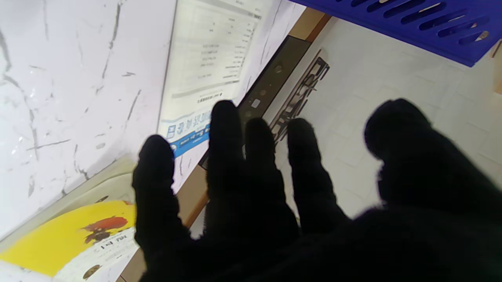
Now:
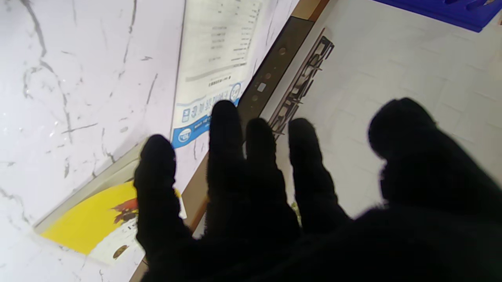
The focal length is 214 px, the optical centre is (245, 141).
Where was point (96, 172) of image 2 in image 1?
[66, 190]
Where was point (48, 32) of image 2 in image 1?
[14, 46]
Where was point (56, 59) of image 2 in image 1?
[23, 74]
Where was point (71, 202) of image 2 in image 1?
[35, 221]
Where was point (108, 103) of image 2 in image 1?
[83, 119]
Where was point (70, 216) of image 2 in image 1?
[33, 236]
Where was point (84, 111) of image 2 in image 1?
[54, 127]
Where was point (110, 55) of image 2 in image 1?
[86, 71]
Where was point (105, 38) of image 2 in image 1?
[81, 53]
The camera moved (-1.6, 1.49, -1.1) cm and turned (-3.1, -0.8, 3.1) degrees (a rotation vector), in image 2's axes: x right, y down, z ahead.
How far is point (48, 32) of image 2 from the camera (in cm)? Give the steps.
Match in image 1: (14, 46)
Lens distortion: too large to triangulate
Depth by eye ≈ 14.7 cm
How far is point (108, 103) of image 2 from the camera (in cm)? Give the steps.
Match in image 1: (83, 119)
Lens distortion: small
Without the rotation = (83, 119) rotated by (3.1, 0.8, -3.1) degrees = (85, 116)
Parallax in x = 85 - 108 = -23 px
Pixels from centre = 85 - 245 = -160 px
Depth = (focal length × move right - pixels from centre × move ahead) / parallax = (214 × (-1.6) - (-160) × (-1.1)) / (-23) = (-342.4 - 176) / (-23) = -518.4 / (-23) = 22.5 cm
